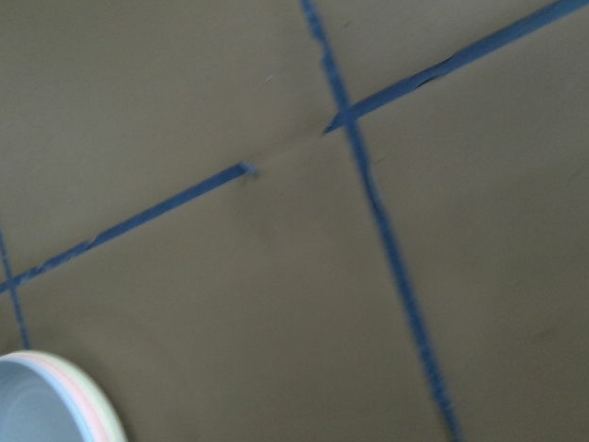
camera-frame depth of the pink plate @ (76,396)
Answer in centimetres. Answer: 36 cm.
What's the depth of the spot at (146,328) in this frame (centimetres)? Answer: 38 cm.
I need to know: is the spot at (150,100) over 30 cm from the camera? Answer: Yep.
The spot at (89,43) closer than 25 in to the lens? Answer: Yep.
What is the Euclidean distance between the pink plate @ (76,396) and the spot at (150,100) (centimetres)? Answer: 25 cm.
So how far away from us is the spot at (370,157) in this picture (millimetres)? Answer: 293 mm.
